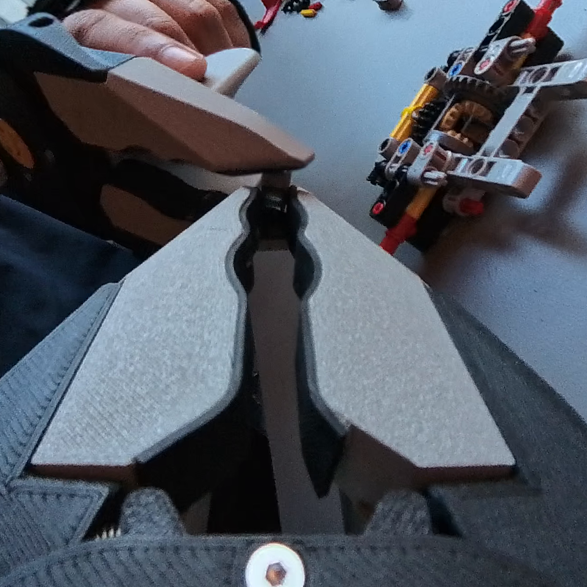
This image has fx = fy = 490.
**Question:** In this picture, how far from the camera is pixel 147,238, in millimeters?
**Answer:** It's 191 mm away.

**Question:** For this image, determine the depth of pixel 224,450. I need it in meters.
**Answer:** Maybe 0.07 m.

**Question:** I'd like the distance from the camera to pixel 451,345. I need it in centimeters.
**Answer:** I'd say 9 cm.

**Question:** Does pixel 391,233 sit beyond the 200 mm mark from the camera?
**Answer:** nope

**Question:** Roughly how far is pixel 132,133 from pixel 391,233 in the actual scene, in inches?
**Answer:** Just about 4 in.

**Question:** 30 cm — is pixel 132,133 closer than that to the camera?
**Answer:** yep

